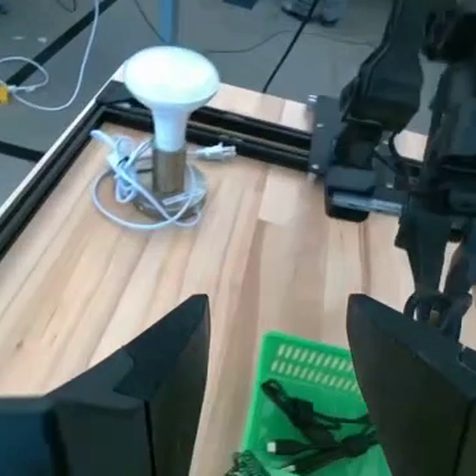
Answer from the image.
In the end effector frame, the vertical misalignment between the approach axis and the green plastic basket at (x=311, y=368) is 7.3 inches down.
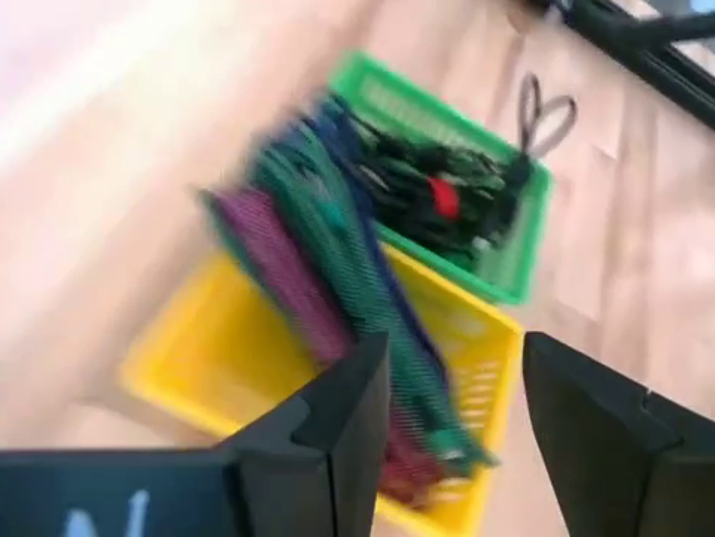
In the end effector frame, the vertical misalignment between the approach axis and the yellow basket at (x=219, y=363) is 2.7 inches down.
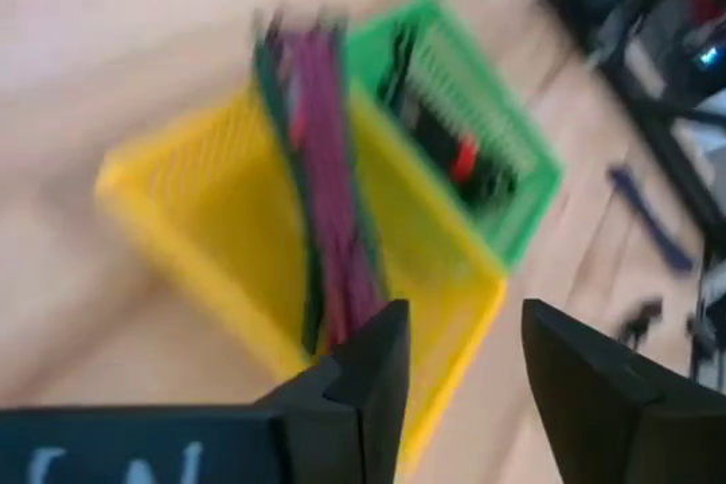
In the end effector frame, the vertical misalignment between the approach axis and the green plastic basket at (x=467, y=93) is 2.0 inches up.
